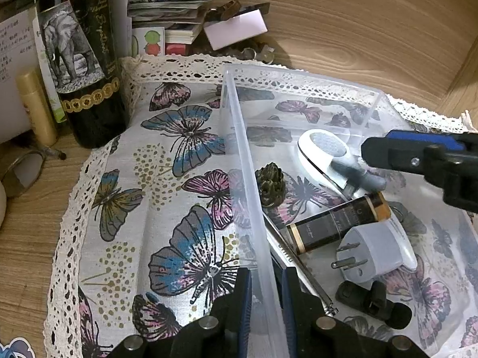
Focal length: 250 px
Split the photo with one vertical cut so the black clip and the pine cone land in different parts: is the pine cone in the right or left part?
Answer: left
If a box is put right beside the pine cone on its left-hand side in the picture, is it horizontally closer to the plug than the pine cone is?
Answer: no
If I pad the canvas so the black clip ends up centred, which side needs no padding, right or left?
Answer: left
